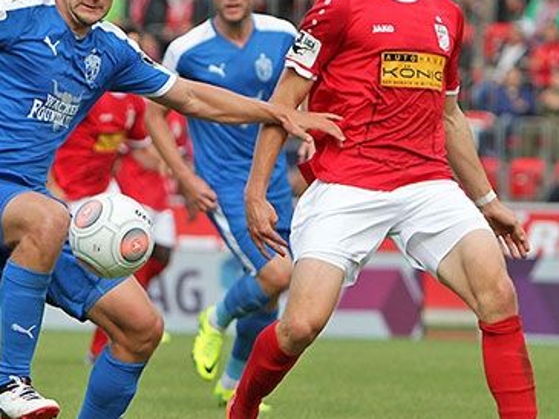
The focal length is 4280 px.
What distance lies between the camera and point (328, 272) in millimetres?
17693

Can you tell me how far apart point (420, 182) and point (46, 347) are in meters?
18.8

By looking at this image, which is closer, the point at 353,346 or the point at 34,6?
the point at 34,6

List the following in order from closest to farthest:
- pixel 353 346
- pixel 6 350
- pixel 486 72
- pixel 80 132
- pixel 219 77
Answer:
pixel 6 350
pixel 219 77
pixel 80 132
pixel 353 346
pixel 486 72

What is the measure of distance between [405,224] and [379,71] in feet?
2.18

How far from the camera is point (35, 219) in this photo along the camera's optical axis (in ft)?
56.7

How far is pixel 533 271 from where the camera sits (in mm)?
40250

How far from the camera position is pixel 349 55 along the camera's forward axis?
709 inches

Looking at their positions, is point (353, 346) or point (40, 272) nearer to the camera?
point (40, 272)

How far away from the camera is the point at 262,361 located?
1799 cm

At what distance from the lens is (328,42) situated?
705 inches

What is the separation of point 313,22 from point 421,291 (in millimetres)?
23595

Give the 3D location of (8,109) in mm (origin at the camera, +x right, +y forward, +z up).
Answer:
(-1141, 18002, 422)

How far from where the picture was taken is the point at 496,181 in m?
48.3

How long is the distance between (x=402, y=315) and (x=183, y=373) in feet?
33.7

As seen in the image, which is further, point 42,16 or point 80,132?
point 80,132

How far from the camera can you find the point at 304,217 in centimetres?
1817

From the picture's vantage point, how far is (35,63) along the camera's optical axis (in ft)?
59.1

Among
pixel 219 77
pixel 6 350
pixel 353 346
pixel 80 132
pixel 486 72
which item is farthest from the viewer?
pixel 486 72

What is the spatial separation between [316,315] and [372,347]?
796 inches

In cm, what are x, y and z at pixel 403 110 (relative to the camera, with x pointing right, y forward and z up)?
(52, 1800, 42)

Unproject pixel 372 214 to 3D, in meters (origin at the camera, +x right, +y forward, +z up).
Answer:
(0.39, 17.91, -0.02)

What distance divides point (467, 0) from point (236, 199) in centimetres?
2735
